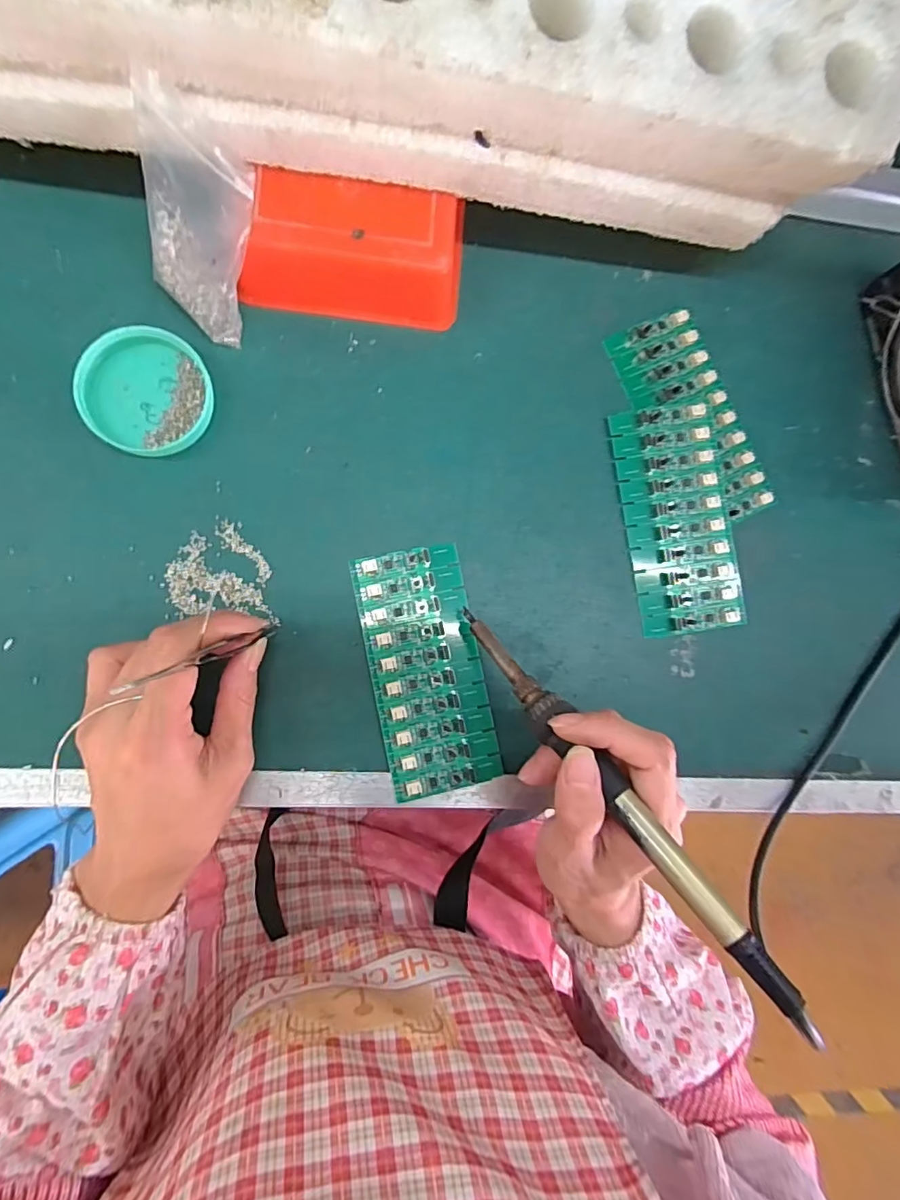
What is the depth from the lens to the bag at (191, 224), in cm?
25.4
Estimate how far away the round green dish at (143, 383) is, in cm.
28.4
